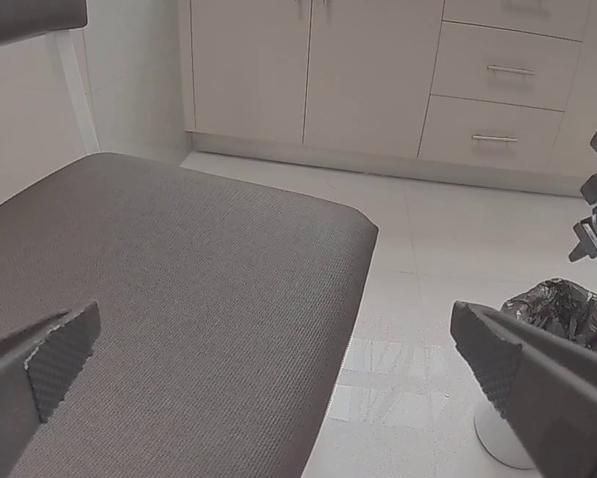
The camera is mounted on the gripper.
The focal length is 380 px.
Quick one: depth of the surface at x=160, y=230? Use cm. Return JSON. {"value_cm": 33.2}
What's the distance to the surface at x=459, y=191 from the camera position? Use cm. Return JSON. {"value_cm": 126.4}
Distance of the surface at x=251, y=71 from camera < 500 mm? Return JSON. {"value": false}
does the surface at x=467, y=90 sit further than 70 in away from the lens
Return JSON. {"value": false}
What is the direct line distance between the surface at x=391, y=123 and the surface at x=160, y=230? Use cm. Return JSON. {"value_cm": 95.4}
